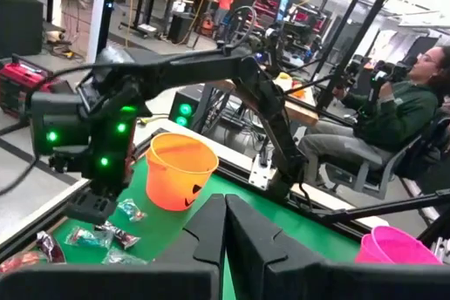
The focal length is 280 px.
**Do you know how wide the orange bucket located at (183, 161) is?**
5.1 inches.

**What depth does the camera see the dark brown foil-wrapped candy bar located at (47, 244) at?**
16.6 inches.

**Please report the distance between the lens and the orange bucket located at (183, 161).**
26.2 inches.

